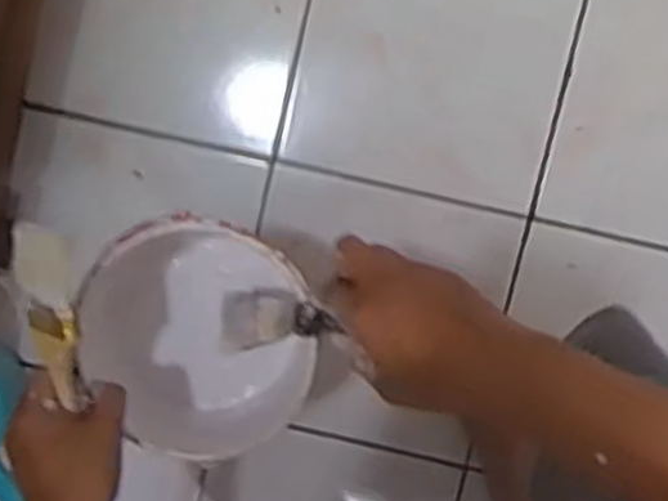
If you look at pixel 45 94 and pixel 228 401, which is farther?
pixel 45 94

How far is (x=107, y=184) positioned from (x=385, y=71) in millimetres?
358

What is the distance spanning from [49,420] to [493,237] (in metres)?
0.635

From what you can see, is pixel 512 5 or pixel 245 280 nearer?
pixel 245 280

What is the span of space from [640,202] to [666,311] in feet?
0.439

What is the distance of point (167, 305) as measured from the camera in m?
0.893

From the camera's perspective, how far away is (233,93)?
1121mm

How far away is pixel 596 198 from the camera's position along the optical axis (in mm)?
1139

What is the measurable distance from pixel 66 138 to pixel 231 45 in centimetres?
22.9

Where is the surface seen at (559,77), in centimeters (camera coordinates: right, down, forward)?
(25.9, -19.8, 110.9)

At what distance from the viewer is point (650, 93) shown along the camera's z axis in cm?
112.2

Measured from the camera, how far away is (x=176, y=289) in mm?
898

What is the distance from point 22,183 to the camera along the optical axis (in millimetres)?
1144

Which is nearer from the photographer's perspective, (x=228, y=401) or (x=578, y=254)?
(x=228, y=401)

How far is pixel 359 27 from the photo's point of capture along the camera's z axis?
112.4cm

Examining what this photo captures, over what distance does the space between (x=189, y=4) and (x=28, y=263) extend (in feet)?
1.692

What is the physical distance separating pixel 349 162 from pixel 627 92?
332mm

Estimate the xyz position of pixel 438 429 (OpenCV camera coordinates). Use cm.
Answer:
(12.3, 21.2, 113.4)

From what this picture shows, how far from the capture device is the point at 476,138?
44.72 inches

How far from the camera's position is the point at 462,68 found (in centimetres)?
112.7

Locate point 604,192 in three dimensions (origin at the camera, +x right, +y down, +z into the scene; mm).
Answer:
(318, -68, 1139)
